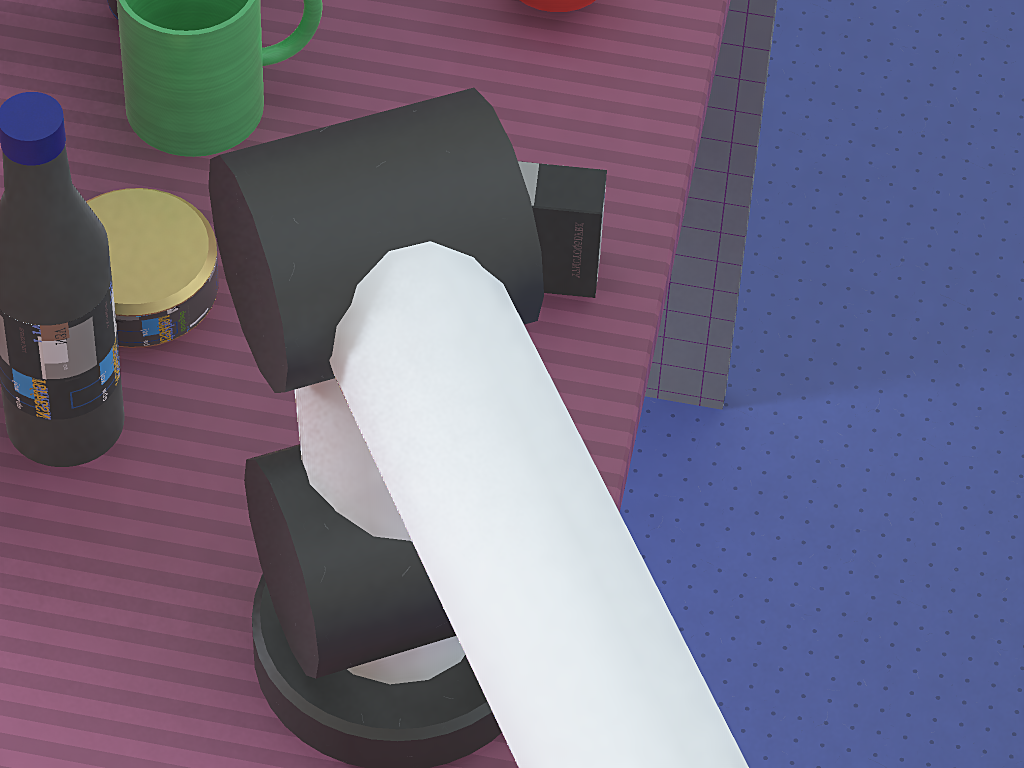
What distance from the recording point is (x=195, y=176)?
1.899 meters

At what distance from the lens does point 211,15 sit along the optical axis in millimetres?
1923

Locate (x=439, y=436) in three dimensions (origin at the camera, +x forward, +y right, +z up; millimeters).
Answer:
(1427, -29, -21)

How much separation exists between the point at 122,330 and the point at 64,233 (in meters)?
0.160

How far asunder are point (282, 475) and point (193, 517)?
179mm

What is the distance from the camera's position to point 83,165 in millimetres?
1902

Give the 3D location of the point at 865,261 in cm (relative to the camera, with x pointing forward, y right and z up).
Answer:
(291.8, 29.1, 10.1)

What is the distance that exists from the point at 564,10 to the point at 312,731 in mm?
487

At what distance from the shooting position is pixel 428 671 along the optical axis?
166.3 cm

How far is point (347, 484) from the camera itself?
1.568 m

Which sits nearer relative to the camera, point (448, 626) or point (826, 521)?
point (448, 626)

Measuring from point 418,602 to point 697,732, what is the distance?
265mm

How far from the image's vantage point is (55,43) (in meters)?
1.955

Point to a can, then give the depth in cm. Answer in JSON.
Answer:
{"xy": [157, 264], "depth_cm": 181.7}

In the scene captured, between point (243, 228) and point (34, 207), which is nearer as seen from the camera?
point (243, 228)

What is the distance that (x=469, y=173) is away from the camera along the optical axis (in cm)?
147.9

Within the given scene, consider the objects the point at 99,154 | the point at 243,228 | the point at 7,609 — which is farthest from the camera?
the point at 99,154

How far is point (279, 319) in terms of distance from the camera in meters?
1.463
